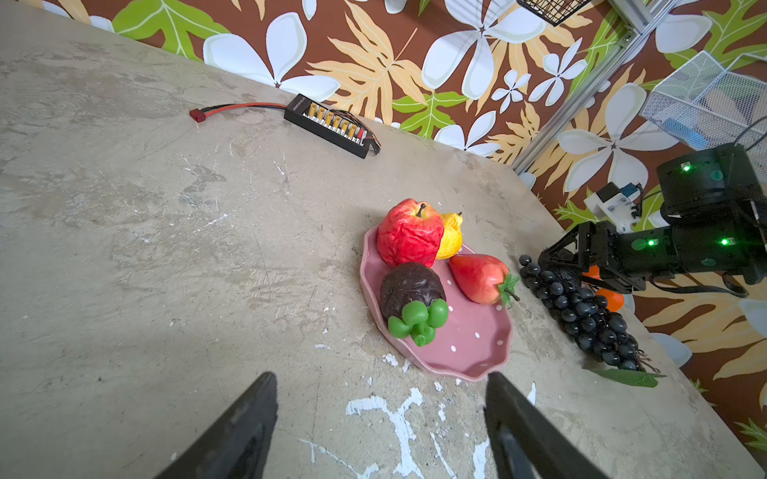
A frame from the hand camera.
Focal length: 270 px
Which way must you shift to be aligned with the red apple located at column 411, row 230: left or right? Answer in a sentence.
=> To grasp the red apple located at column 411, row 230, the jaws have to slide right.
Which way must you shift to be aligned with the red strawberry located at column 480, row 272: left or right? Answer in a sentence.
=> To grasp the red strawberry located at column 480, row 272, the jaws have to slide right.
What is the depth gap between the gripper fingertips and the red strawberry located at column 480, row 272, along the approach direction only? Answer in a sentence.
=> Measured along the approach axis, the fingertips are short of the red strawberry located at column 480, row 272 by 19 cm.
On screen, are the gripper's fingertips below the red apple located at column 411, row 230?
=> Yes.
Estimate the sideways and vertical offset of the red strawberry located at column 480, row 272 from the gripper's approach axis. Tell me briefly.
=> Go 11 cm to the right and 8 cm down.
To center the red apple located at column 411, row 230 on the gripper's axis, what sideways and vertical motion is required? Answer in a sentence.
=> It's 3 cm to the right and 3 cm down in the gripper's frame.
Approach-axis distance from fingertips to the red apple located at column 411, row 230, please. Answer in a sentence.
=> Moving straight along its axis, the tool tip reaches the level of the red apple located at column 411, row 230 after 18 cm.
